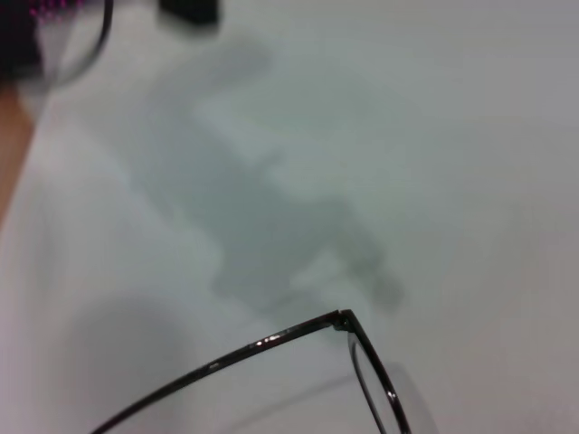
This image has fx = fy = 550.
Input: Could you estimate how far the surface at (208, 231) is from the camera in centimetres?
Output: 33.8
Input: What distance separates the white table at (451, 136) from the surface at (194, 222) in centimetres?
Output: 18.4
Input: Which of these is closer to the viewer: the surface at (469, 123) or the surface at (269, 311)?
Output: surface at (269, 311)
